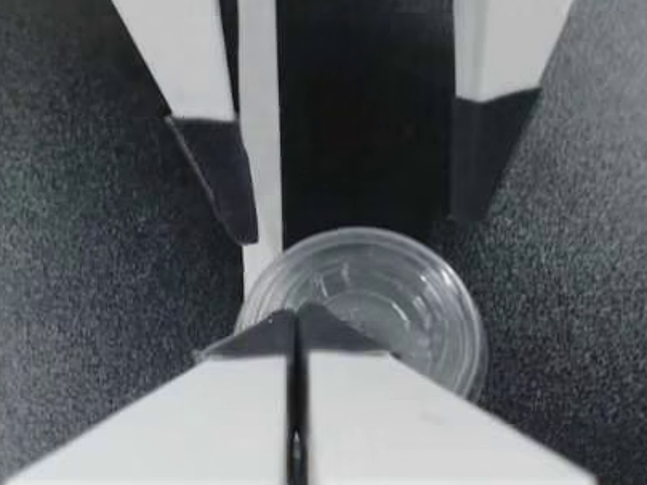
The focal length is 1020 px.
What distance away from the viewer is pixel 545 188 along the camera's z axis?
0.23m

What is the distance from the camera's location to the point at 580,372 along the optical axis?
216mm

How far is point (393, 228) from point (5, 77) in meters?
0.10

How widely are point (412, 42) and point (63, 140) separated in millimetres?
84

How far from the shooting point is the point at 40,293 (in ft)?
0.72

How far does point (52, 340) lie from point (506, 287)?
0.325 feet

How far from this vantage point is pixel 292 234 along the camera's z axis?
8.93 inches

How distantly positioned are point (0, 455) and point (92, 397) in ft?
0.07

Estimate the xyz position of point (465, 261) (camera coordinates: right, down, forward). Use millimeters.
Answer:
(31, 4, 224)

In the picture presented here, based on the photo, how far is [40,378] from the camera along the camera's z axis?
21.4 cm

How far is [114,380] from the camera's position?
214 mm

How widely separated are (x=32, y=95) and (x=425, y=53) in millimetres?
92

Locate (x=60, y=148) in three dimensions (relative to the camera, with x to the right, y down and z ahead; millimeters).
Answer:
(-60, -22, 234)

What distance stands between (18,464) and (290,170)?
0.287 ft

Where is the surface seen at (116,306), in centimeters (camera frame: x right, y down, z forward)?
(-4.5, 1.4, 22.0)

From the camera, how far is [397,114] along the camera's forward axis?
0.779ft

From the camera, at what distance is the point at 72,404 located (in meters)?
0.21

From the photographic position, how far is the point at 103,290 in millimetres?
221
